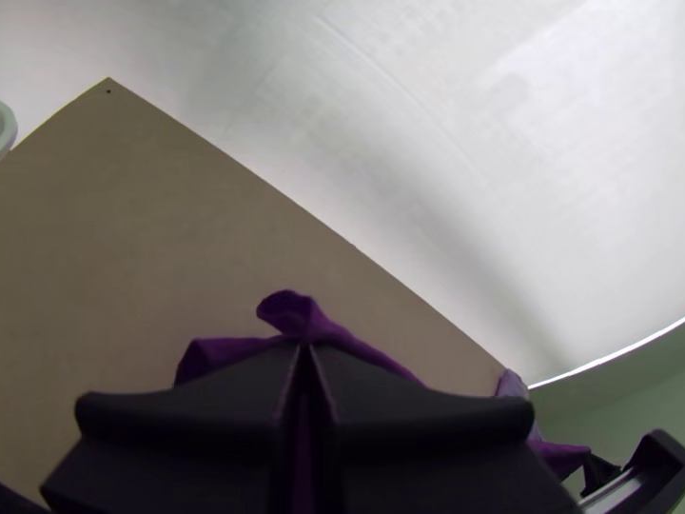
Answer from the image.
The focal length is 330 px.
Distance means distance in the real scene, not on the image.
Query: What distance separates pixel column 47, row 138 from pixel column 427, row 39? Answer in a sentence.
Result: Pixel column 47, row 138 and pixel column 427, row 39 are 425 mm apart.
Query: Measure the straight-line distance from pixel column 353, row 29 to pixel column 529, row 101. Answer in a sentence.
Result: From pixel column 353, row 29 to pixel column 529, row 101 it is 231 mm.
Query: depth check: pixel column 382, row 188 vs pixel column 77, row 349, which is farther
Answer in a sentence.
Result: Of pixel column 382, row 188 and pixel column 77, row 349, the more remote from the camera is pixel column 382, row 188.
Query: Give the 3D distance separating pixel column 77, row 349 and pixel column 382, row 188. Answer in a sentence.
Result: The actual distance between pixel column 77, row 349 and pixel column 382, row 188 is close to 415 mm.
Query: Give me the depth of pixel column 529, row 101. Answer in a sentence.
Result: The distance from the camera to pixel column 529, row 101 is 332 mm.
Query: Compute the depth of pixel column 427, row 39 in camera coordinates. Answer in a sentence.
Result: The z-distance from the camera to pixel column 427, row 39 is 298 mm.
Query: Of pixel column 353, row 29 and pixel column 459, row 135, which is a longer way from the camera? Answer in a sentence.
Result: Comparing pixel column 459, row 135 and pixel column 353, row 29, the more distant object is pixel column 459, row 135.
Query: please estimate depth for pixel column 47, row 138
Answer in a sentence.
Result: The distance from the camera to pixel column 47, row 138 is 221 mm.
